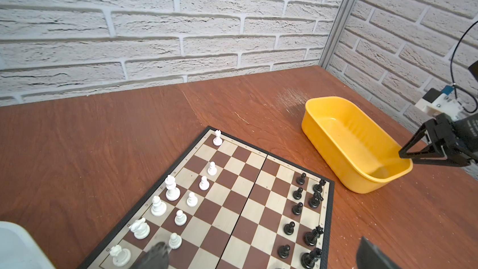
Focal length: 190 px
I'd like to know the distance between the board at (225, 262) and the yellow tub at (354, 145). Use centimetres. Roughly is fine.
41 centimetres

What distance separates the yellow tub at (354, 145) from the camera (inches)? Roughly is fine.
20 inches

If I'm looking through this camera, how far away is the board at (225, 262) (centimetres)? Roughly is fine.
26 centimetres

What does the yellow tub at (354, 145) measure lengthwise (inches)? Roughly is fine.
10 inches

